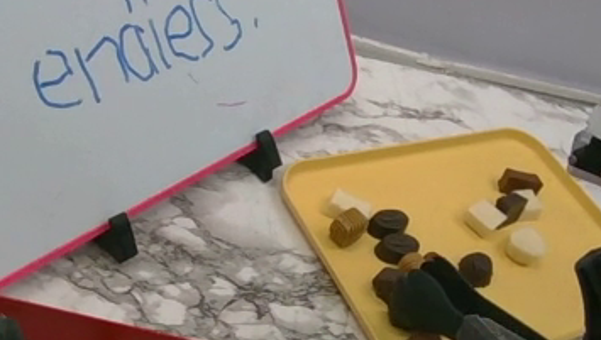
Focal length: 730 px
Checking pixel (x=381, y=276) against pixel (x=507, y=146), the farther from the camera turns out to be pixel (x=507, y=146).
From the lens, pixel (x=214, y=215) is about fifty-six centimetres away.
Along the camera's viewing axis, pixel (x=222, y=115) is fifty-six centimetres out.
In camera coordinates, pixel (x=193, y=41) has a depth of fifty-four centimetres.
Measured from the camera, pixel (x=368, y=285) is fifty-five centimetres away.
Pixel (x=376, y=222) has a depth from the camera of fifty-eight centimetres.
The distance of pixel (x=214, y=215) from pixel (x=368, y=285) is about thirteen centimetres.
